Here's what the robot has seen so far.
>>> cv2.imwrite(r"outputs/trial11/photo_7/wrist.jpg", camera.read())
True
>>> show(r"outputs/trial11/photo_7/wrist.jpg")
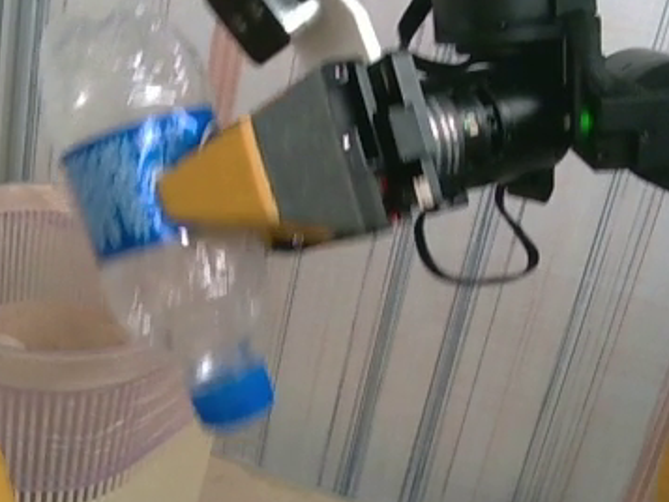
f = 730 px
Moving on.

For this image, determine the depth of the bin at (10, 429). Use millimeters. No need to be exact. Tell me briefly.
About 388 mm from the camera.
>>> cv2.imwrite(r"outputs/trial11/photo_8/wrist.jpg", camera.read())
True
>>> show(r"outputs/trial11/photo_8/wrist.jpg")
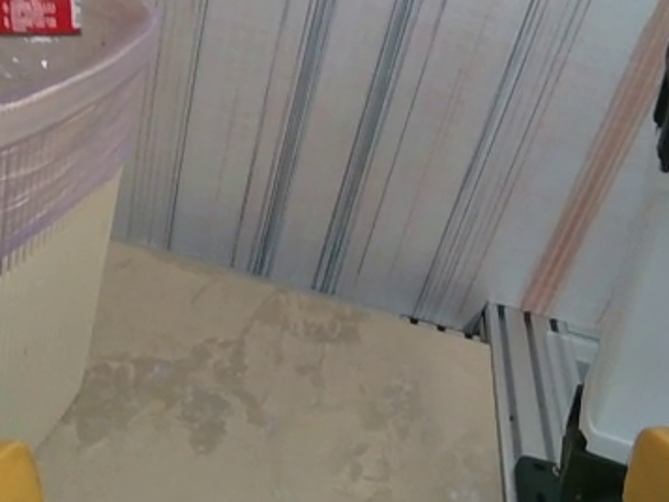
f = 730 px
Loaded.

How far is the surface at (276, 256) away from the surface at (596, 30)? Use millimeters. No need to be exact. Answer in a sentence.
I get 395 mm.
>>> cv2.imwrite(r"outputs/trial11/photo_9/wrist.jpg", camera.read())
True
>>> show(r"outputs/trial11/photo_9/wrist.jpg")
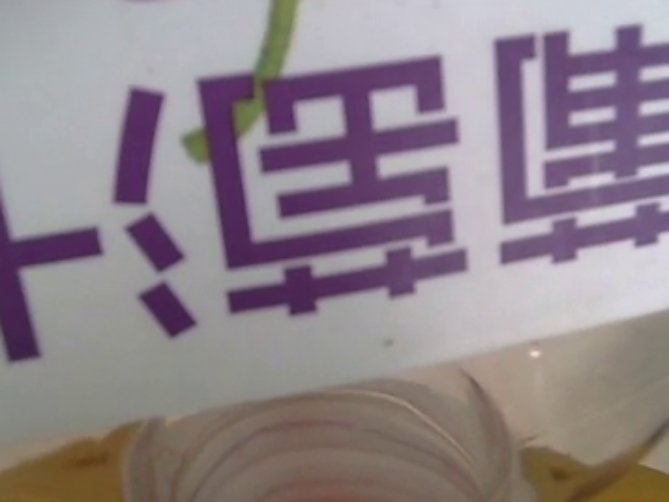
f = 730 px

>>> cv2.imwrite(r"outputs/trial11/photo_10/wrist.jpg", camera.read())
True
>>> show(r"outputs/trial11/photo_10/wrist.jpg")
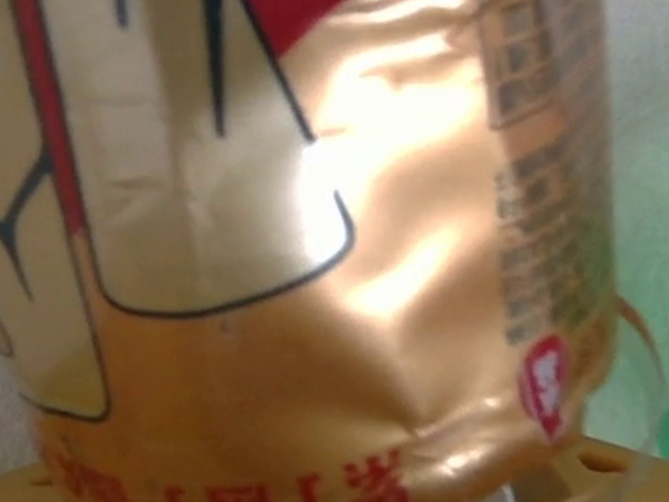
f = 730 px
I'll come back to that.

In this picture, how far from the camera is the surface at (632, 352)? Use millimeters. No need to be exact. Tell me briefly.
Roughly 117 mm from the viewpoint.
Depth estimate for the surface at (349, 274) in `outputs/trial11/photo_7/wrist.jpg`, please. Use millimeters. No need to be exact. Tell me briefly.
Roughly 786 mm.
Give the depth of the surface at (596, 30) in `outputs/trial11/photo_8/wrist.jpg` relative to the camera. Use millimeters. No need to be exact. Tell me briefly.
637 mm from the camera.
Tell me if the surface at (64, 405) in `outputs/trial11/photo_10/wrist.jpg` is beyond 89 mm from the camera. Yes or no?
no
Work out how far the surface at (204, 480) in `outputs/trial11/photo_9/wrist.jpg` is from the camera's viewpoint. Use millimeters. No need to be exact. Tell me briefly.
Approximately 65 mm.
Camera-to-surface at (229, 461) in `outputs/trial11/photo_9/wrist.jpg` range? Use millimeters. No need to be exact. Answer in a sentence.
The camera is 65 mm from the surface at (229, 461) in `outputs/trial11/photo_9/wrist.jpg`.
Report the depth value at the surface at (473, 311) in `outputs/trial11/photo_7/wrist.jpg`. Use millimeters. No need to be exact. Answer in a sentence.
It's 765 mm away.
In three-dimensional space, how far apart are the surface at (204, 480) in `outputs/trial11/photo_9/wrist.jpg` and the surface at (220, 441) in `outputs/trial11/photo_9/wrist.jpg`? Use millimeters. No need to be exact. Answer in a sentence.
They're about 4 mm apart.
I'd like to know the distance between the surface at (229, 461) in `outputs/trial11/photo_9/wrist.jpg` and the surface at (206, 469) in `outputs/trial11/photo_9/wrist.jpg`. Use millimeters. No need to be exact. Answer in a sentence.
They're about 2 mm apart.
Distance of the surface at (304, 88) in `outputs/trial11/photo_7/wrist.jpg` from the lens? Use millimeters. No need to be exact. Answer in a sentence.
It's about 251 mm away.
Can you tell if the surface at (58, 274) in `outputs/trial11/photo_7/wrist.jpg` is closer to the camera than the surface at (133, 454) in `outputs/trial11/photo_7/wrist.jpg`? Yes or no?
no
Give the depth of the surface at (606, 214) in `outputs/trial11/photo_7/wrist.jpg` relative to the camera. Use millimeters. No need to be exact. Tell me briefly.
Roughly 706 mm from the viewpoint.
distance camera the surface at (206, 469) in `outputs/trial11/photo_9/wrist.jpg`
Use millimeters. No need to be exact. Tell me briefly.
Roughly 65 mm.
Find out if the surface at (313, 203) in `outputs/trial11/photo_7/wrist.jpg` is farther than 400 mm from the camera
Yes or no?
no
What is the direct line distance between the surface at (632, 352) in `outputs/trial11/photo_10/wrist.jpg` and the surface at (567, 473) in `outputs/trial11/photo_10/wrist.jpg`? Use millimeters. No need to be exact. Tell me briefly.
Just about 46 mm.
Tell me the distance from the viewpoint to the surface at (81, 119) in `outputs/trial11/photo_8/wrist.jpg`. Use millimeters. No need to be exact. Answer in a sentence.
The surface at (81, 119) in `outputs/trial11/photo_8/wrist.jpg` sits about 355 mm away.
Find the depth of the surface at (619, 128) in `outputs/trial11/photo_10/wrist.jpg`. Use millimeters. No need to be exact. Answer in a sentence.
That's 114 mm.
